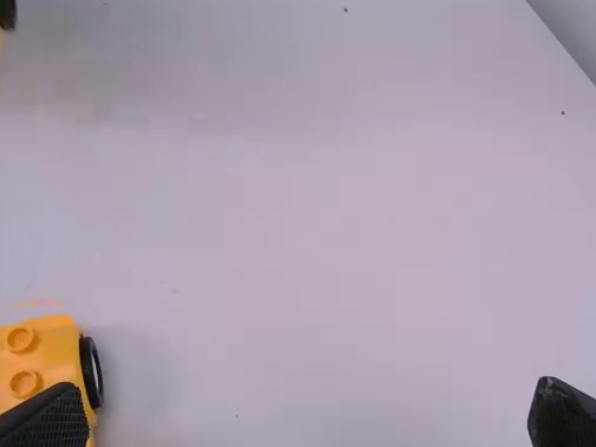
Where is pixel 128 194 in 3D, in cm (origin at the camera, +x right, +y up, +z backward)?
(-8.2, 1.4, -22.5)

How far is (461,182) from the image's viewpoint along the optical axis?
0.276m

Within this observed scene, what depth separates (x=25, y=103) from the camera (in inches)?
9.44

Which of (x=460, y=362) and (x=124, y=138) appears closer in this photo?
(x=460, y=362)

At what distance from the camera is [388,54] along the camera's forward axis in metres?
0.322

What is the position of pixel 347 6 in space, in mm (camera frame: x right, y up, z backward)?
(36, 158, -341)

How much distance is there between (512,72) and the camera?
34.5 cm

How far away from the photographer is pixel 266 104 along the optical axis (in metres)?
0.274

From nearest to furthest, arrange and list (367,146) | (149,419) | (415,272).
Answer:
(149,419) → (415,272) → (367,146)

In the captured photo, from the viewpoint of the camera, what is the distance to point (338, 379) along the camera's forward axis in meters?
0.201

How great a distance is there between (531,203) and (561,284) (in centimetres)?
5.3

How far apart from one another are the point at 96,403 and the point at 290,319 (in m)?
0.086

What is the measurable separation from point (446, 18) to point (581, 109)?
0.122m

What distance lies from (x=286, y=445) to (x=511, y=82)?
0.968 feet

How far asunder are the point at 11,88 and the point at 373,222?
20.2 cm

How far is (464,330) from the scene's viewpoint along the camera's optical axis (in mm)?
226

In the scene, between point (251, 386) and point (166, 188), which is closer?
point (251, 386)

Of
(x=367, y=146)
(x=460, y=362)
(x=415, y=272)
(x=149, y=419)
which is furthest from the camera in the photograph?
(x=367, y=146)

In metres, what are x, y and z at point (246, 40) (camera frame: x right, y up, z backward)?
(-0.033, 0.117, -0.299)

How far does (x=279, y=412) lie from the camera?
0.189 metres

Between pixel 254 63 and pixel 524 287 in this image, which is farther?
pixel 254 63

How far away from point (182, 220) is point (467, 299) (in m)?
0.148

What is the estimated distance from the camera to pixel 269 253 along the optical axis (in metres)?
0.225
